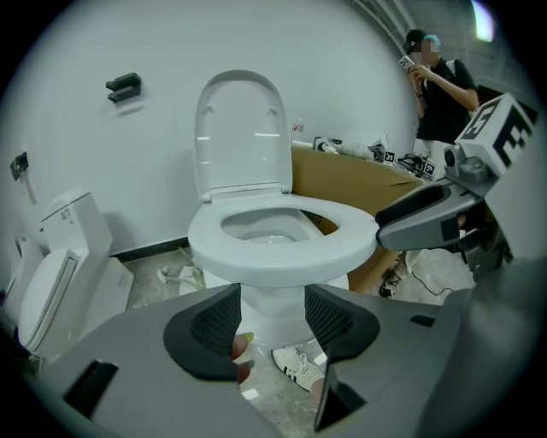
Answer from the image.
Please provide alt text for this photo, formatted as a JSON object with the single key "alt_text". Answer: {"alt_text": "Wide-angle view past gripper jaws of a white toilet with its lid raised, with another toilet to the left and a person standing in the background."}
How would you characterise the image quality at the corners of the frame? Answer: The corners are darkened by the heavy vignetting of a wide-angle lens.
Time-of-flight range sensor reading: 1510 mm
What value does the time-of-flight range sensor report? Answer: 1510 mm
How far apart are the lid @ (238,128) and the point at (332,174) in real space, point to point in cm? Tell me briefly. Answer: That's roughly 39.1 cm.
How far does the camera sit from the lid @ (238,128) in cm? Tell me briefly. Answer: Roughly 43.3 cm from the viewpoint.
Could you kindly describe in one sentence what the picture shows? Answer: The picture shows a white toilet with its lid raised in a white-walled room, seen between dark gripper jaws, with a second toilet on the left, a cardboard box behind, and a person standing at the upper right.
Give me the range from the camera to the point at (307,132). In cm, please. Tell me briefly. Answer: The camera is 79.9 cm from the point at (307,132).
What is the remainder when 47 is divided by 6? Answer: The remainder is 5.
